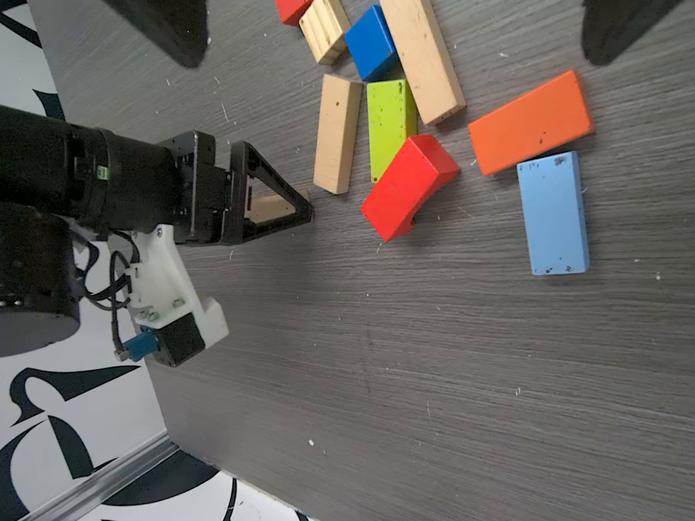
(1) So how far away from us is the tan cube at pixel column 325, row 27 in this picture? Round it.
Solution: 26 cm
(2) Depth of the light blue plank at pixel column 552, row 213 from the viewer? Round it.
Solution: 21 cm
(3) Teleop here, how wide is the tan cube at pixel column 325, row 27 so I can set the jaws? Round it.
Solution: 3 cm
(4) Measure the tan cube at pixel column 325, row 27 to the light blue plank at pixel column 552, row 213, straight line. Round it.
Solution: 19 cm
